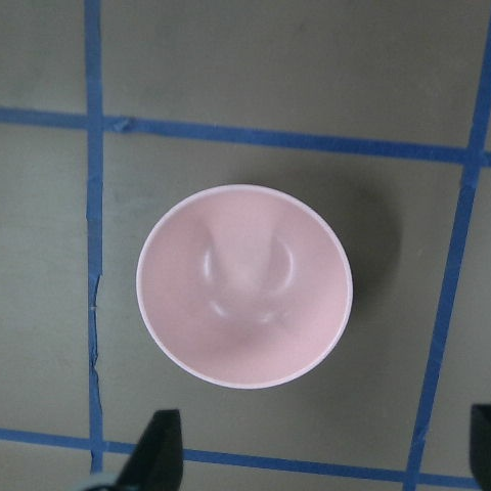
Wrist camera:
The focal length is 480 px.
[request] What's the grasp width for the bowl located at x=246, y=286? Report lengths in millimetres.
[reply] 119 millimetres
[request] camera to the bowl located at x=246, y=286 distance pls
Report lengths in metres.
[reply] 0.316 metres
